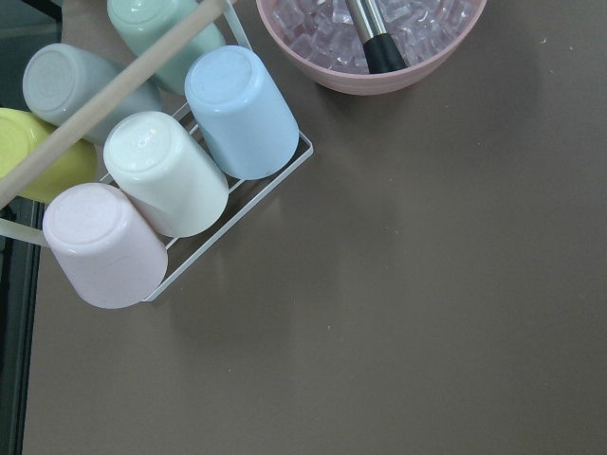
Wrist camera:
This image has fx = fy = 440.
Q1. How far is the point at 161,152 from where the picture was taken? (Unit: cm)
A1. 29.3 cm

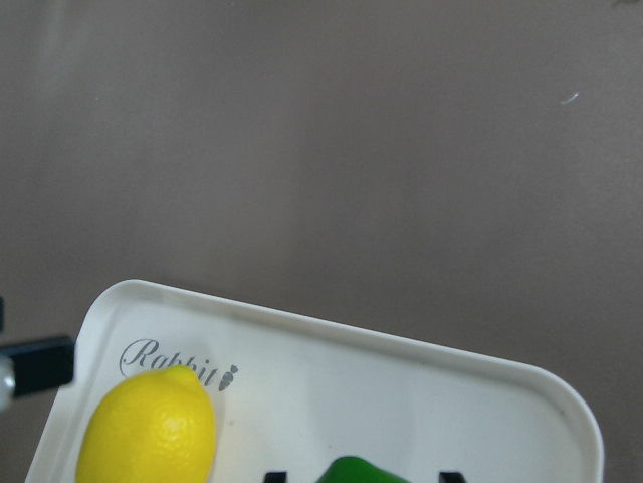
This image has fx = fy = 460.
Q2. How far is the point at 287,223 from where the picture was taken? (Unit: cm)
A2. 30.5 cm

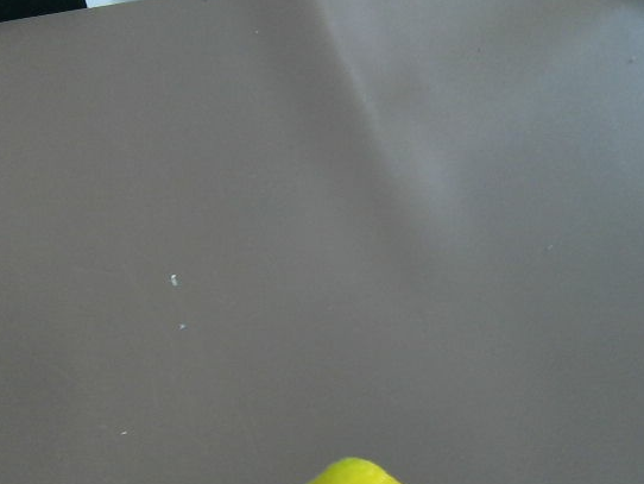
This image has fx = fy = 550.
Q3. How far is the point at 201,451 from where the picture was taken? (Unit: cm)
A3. 30.9 cm

